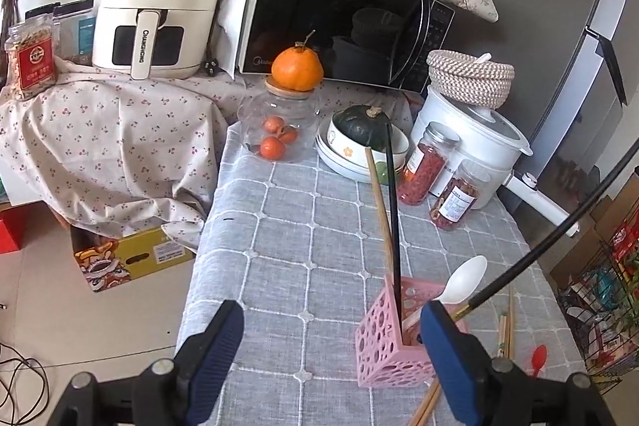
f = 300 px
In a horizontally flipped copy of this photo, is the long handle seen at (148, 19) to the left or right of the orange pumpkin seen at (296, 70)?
right

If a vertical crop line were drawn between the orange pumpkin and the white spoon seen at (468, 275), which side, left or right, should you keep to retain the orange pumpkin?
left

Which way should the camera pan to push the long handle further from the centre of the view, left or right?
right

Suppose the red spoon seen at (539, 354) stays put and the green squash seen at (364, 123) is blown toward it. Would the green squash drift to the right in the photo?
yes

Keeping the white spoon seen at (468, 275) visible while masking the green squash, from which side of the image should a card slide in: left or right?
left

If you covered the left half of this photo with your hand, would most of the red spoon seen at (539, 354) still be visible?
yes

